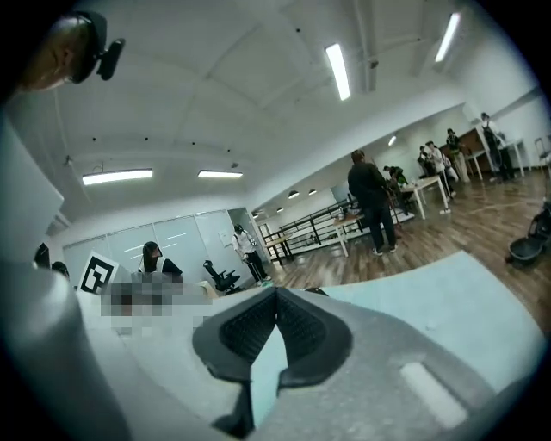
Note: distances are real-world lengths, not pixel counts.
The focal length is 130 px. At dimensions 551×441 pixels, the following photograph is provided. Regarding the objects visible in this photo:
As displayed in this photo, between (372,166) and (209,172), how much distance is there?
3.010 meters

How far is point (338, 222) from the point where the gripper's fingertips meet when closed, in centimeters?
273.3

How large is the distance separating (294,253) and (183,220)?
3.514 metres

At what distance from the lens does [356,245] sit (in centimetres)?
271.0

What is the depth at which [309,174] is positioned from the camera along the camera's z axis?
3.554 m

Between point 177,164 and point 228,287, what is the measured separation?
3.203 meters

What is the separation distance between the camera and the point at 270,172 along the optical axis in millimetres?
4193

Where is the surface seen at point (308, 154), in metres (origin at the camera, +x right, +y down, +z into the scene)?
(0.884, -1.900, 3.445)

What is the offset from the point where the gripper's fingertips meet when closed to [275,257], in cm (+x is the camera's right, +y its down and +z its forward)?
(-6.3, 133.3, 476.8)

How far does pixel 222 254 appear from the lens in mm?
3441

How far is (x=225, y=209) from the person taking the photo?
400.7 cm

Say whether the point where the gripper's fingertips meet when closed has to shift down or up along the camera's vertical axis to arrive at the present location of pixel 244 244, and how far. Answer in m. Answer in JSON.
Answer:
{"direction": "down", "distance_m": 0.504}

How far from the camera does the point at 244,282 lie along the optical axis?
11.890ft

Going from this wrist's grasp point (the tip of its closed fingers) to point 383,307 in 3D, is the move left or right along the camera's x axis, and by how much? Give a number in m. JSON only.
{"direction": "right", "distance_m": 0.402}

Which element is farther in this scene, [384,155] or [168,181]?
[384,155]

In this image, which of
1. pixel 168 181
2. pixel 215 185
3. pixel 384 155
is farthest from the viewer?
pixel 384 155

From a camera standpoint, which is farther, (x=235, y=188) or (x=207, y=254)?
(x=235, y=188)

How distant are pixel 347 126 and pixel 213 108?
318.6cm

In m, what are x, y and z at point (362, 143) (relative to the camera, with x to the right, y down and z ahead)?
(2.118, -1.951, 2.658)

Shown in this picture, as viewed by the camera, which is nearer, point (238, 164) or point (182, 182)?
point (238, 164)

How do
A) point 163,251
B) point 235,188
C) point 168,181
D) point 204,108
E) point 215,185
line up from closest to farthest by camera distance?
point 204,108
point 163,251
point 168,181
point 215,185
point 235,188

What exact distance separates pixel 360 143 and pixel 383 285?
11.633 ft

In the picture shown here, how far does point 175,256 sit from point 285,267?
278.5 centimetres

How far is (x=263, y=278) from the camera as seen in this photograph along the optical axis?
10.332 ft

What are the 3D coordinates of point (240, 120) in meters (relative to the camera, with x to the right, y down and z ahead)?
(-0.837, -2.274, 2.451)

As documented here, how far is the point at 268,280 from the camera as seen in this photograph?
304.6cm

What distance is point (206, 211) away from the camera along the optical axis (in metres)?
3.468
